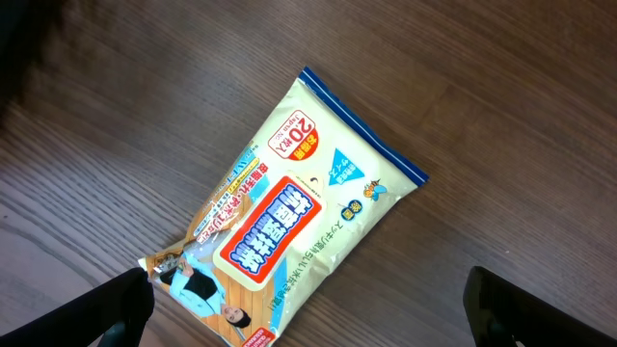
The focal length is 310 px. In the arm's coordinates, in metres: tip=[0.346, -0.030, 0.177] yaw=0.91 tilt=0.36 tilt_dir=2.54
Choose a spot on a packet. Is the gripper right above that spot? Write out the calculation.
Packet: at (315, 179)
Where the gripper would land: (312, 196)
Offset right in the image ~ 0.002 m
Offset up in the image ~ 0.013 m
Image right, in the arm's axes = (cos(yaw), sin(yaw)) = (cos(0.91), sin(0.91)) = (0.614, 0.790)
Image up, in the arm's axes = (-sin(yaw), cos(yaw)) = (-0.790, 0.614)
Move = offset right * image right + offset up * image up = 0.002 * (0.614, 0.790) + 0.013 * (-0.790, 0.614) = (-0.009, 0.010) m
Target = tip + move = (0.346, -0.030) + (-0.009, 0.010) = (0.337, -0.020) m
Length of the move = sqrt((-0.009)**2 + 0.010**2) = 0.013 m
Lined up (within 0.02 m)? 0.013 < 0.02, so yes
